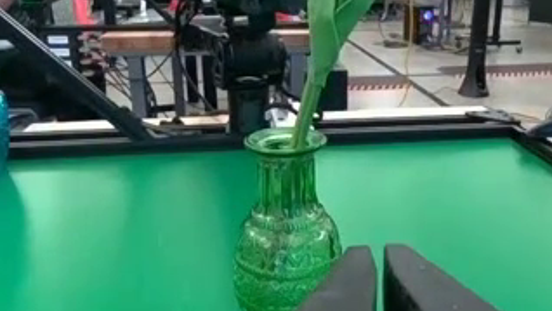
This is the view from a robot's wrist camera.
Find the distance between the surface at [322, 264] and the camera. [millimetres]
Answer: 342 mm
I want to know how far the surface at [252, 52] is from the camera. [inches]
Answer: 28 in
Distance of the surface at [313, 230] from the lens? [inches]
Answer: 13 in
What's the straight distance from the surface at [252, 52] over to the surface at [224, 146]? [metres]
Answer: 0.13 m
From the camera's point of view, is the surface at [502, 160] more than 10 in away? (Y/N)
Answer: Y
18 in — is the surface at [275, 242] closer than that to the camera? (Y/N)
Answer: Y
